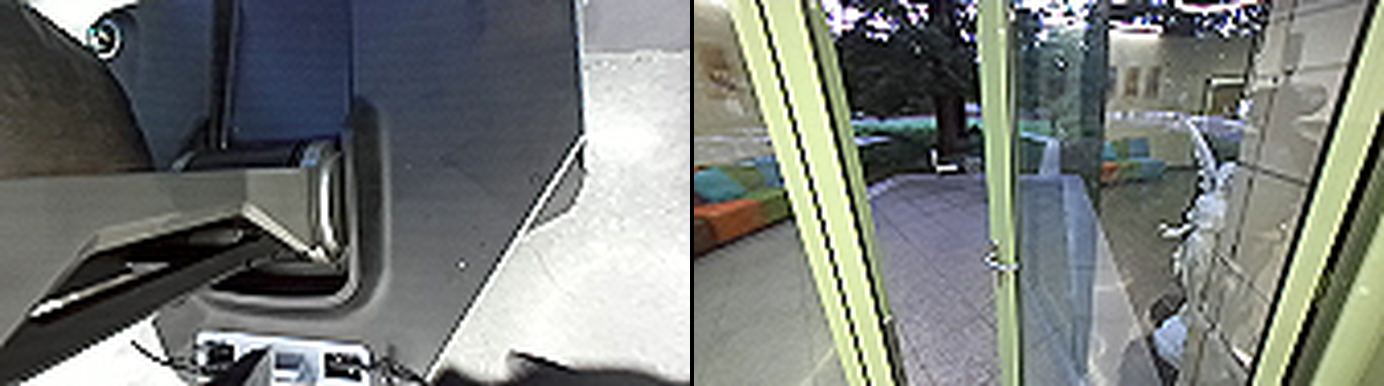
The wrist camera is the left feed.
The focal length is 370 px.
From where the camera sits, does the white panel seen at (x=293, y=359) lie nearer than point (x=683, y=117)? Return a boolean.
true
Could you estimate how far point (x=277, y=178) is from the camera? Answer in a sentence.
The z-distance from the camera to point (x=277, y=178) is 28.8 cm.
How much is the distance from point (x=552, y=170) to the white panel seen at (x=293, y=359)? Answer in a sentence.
Taking depth into account, point (x=552, y=170) and the white panel seen at (x=293, y=359) are 33.5 cm apart.
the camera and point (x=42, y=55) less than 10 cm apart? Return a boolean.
false
